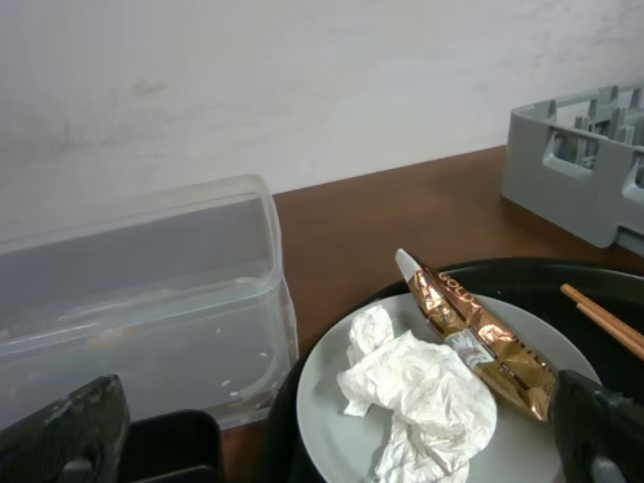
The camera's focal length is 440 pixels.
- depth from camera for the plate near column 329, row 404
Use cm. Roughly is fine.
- 29 centimeters
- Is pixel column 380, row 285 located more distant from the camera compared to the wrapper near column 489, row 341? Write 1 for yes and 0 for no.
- 1
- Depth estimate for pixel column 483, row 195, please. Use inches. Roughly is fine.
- 21 inches
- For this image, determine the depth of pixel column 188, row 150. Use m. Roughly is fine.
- 0.58 meters
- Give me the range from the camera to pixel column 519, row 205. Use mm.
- 503 millimeters
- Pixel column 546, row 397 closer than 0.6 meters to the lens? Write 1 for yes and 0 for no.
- 1
